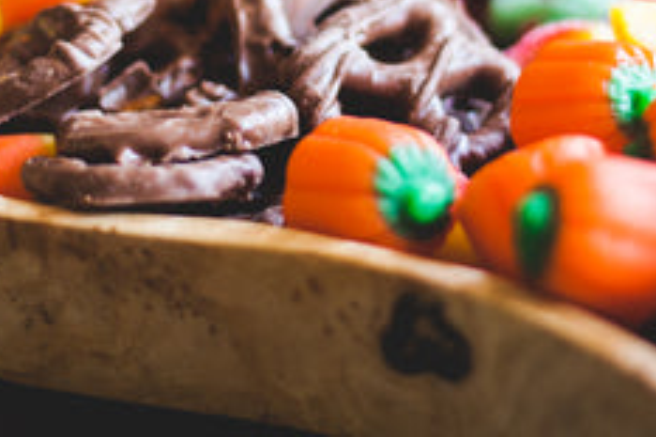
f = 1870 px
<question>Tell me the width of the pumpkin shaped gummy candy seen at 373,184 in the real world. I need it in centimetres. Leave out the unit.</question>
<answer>2.3</answer>
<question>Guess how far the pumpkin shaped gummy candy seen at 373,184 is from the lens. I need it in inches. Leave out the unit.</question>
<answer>10.1</answer>
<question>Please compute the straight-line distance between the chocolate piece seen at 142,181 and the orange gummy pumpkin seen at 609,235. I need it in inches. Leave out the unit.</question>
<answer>2.6</answer>
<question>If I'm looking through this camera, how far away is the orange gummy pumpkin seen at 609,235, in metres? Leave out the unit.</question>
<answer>0.236</answer>
